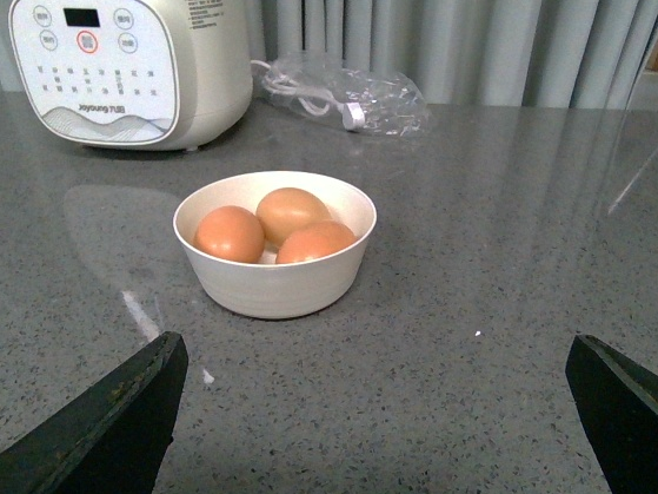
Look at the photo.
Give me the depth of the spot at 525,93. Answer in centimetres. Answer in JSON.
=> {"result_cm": 71.1}
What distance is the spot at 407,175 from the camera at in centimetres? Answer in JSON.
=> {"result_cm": 45.5}
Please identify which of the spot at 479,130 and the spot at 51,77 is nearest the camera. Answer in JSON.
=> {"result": "spot at 51,77"}
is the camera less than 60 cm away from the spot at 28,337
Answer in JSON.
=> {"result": true}
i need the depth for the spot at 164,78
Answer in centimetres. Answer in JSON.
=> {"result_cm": 41.4}
